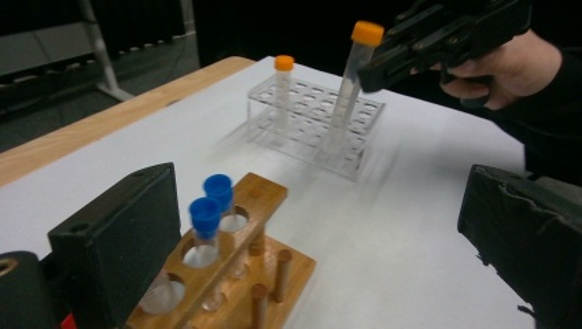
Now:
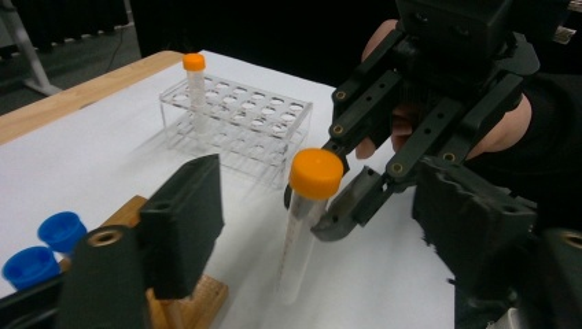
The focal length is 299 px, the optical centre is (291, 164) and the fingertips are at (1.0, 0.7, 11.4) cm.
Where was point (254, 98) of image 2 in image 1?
[331, 97]
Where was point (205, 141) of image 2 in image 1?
[283, 135]
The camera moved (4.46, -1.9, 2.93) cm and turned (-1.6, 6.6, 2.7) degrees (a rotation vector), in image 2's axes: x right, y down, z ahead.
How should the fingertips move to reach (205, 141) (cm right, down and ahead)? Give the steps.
Match in image 1: (283, 135)
Lens distortion: small
Corrected for the turn = (283, 135) rotated by (1.6, -6.6, -2.7) degrees = (247, 127)
Disparity in x = 247 - 205 = 42 px
Pixels from centre = 247 - 291 = -44 px
Depth = (focal length · move right - pixels from centre · move ahead) / disparity = (299 · 4.46 - (-44) · 2.93) / 42 = (1333.54 - (-128.92)) / 42 = 1462.46 / 42 = 34.8 cm
Right of the camera = (x - centre x) · depth / focal length = (205 - 291) · 34.8 / 299 = -10.0 cm
Down from the camera = (y - centre y) · depth / focal length = (141 - 164) · 34.8 / 299 = -2.7 cm
Offset = (right, down, depth) - fingertips = (-10.0, -2.7, 34.8) - (1.0, 0.7, 11.4) = (-11.0, -3.4, 23.4) cm
Between the fingers? no
